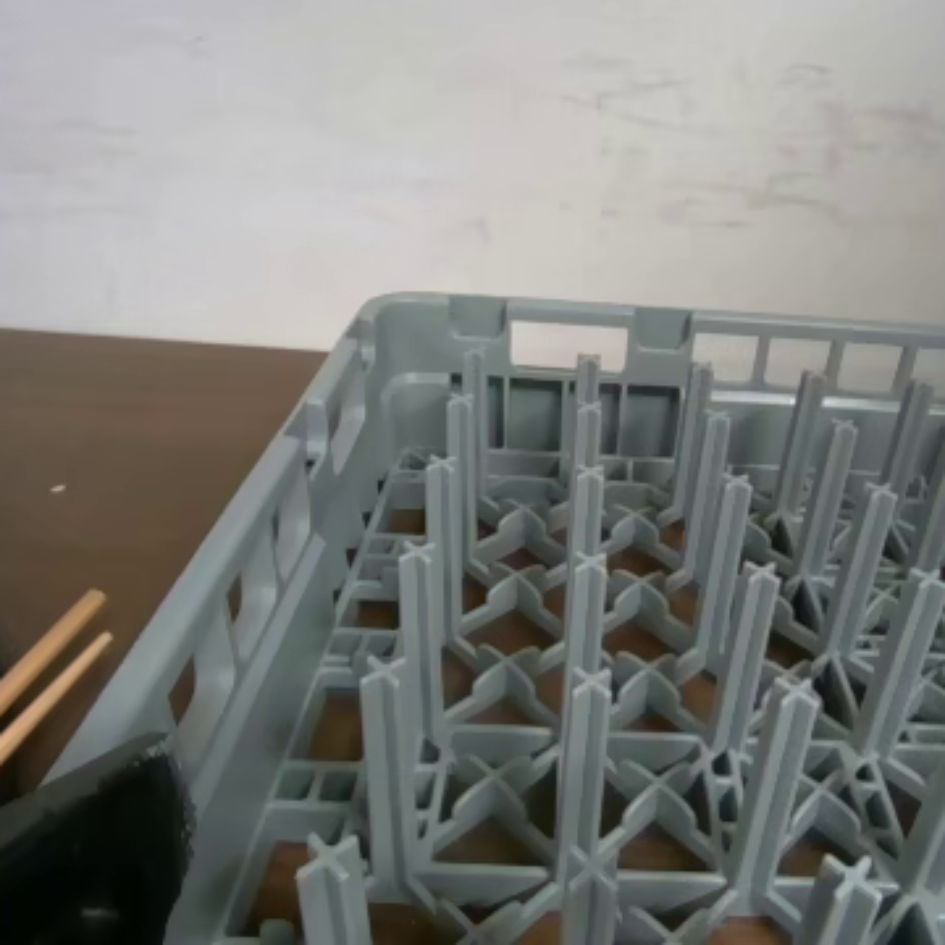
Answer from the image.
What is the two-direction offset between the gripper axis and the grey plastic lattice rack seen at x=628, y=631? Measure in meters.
0.013 meters right; 0.142 meters down

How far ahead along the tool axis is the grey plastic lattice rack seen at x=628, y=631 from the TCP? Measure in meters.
Roughly 0.231 meters

